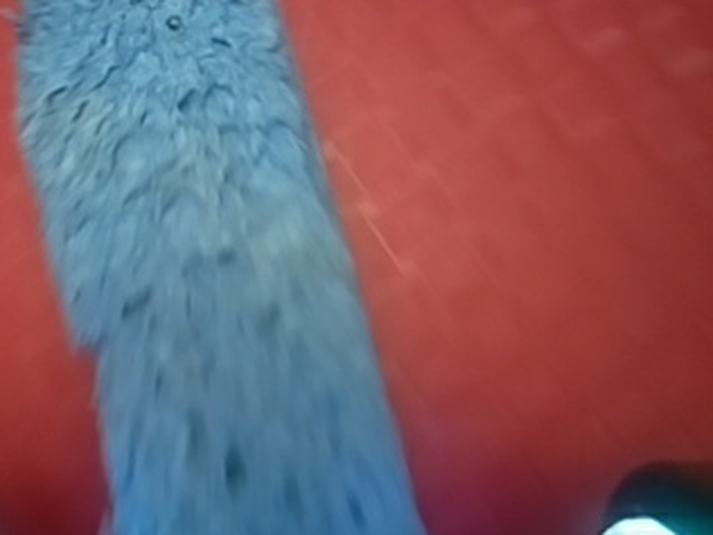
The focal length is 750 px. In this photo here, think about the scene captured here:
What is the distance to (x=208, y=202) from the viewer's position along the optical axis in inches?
2.56

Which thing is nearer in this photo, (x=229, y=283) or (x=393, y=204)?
(x=229, y=283)

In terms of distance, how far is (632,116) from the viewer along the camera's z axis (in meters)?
0.093

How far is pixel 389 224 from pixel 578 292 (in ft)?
0.077

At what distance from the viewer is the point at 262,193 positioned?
66 mm

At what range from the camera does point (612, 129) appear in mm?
92

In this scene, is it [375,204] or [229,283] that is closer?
[229,283]

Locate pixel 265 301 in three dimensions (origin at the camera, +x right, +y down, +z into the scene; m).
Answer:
(-0.008, 0.003, 0.064)

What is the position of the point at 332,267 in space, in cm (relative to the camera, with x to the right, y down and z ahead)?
(-0.2, 0.0, 6.6)

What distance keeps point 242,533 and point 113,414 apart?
0.049 feet

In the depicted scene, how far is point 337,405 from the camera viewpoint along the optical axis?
0.211 ft

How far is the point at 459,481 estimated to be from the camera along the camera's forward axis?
0.085 meters

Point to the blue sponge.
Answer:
[222,441]

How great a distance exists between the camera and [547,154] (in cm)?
9.1

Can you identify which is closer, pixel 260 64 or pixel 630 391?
pixel 260 64

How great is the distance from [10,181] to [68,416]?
0.091 ft

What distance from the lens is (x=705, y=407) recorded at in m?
0.090
